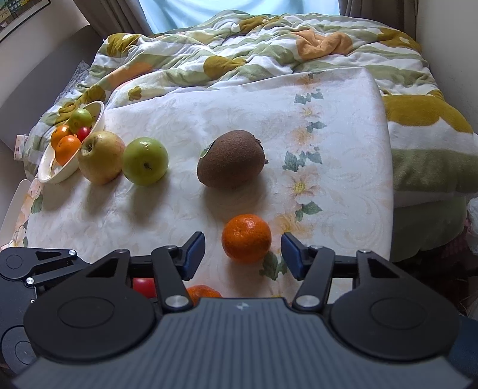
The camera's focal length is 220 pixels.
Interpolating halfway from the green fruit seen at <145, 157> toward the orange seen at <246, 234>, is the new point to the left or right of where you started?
Right.
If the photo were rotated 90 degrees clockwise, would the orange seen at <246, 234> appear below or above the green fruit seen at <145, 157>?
Below.
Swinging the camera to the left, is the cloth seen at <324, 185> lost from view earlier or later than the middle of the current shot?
Earlier.
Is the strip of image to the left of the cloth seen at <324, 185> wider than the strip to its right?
Yes.
